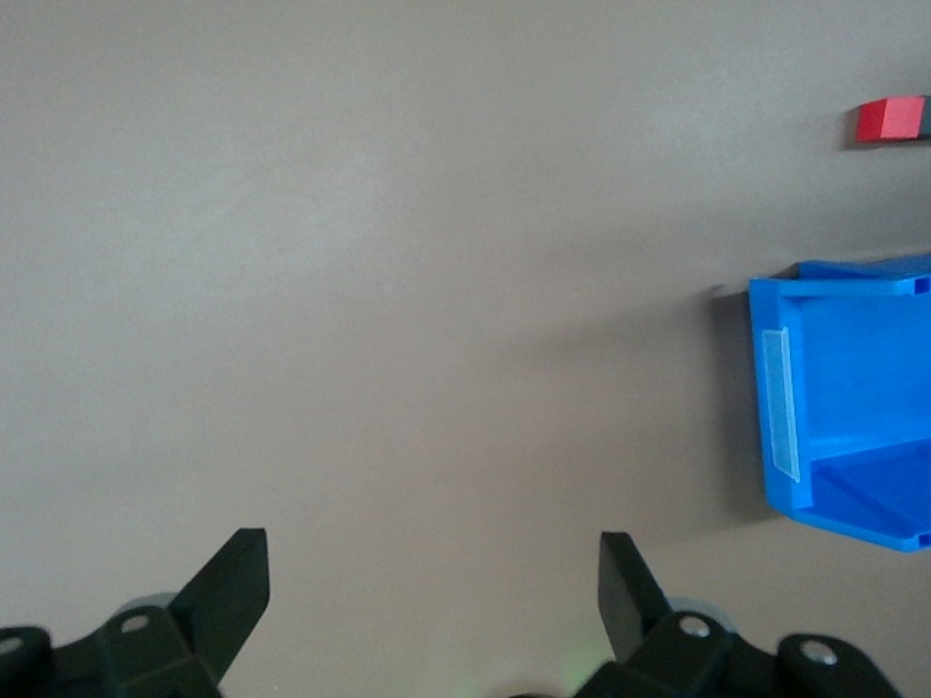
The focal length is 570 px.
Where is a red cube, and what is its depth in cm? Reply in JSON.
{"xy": [893, 117], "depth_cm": 52.5}
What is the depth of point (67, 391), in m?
0.59
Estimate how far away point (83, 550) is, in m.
0.62
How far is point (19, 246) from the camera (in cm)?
55.5
